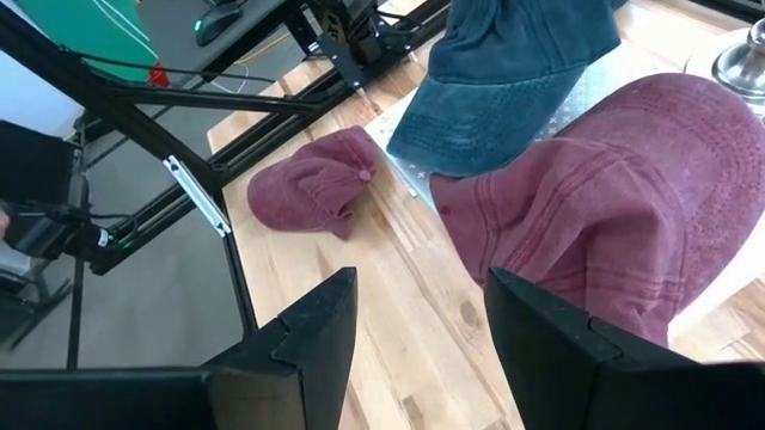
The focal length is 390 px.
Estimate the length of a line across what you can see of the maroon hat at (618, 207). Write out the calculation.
Real size ~ 15.1 cm
Edge pixels: (577, 120), (671, 319)
Apparent size = sqrt((671 - 577)**2 + (319 - 120)**2) = 220 px
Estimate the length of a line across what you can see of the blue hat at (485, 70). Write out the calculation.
Real size ~ 12.0 cm
Edge pixels: (433, 47), (560, 103)
Apparent size = sqrt((560 - 433)**2 + (103 - 47)**2) = 139 px
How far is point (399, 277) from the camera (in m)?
0.478
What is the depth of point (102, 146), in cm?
284.2
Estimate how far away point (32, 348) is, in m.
2.054
